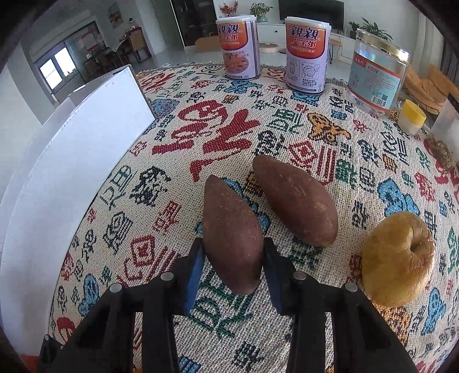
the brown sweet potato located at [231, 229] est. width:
37 mm
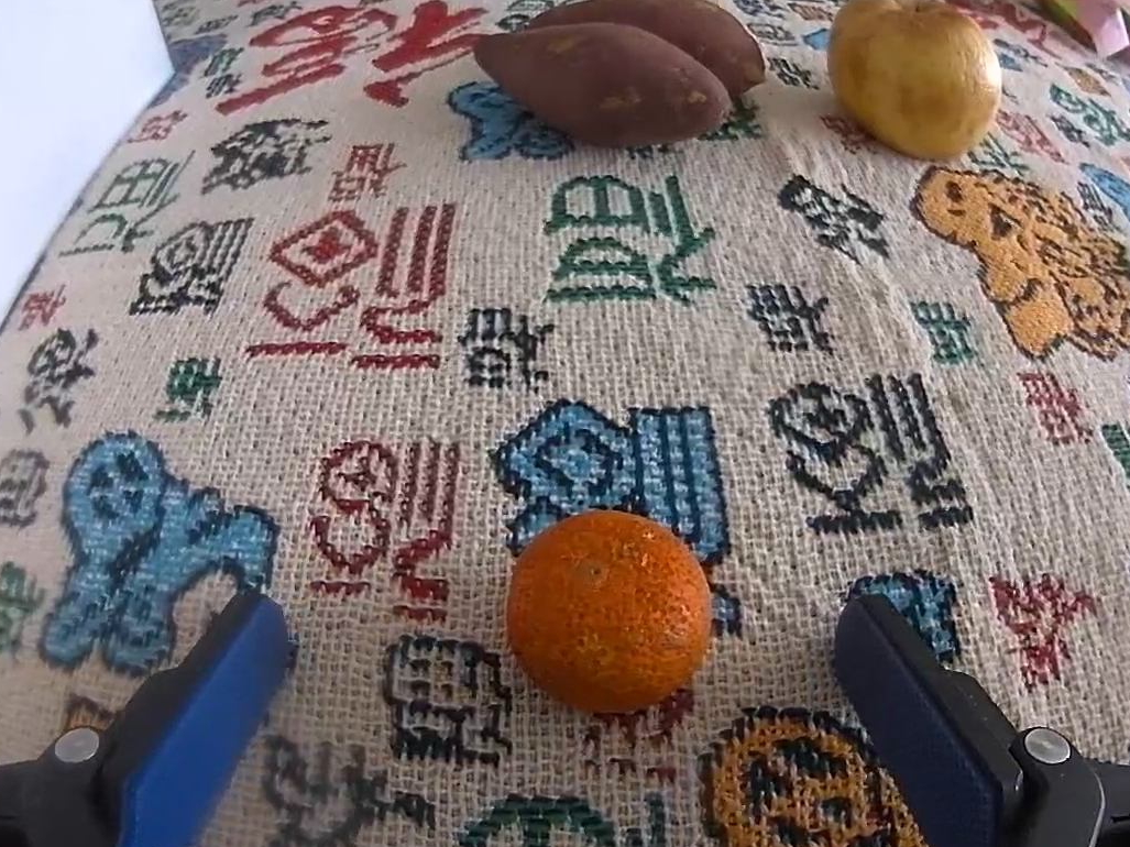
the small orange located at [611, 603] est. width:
30 mm
